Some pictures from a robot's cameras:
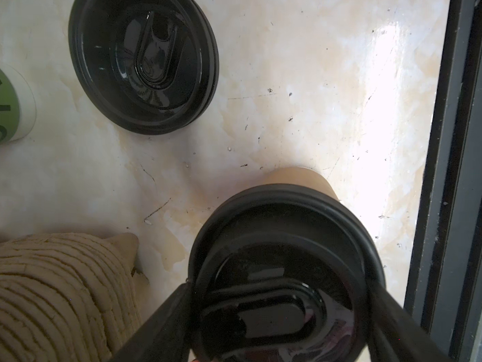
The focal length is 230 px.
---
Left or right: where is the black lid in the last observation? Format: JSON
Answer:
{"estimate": "left"}
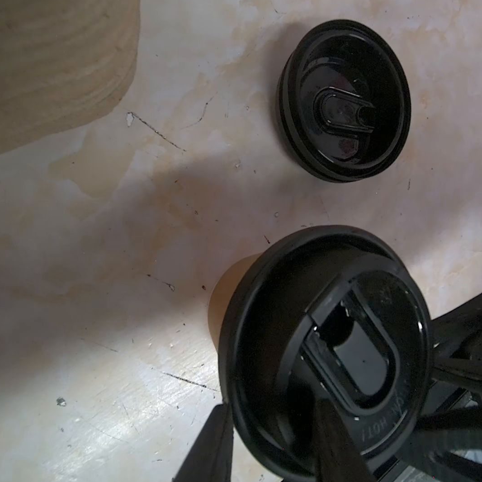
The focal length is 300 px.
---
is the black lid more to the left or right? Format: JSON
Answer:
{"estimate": "right"}
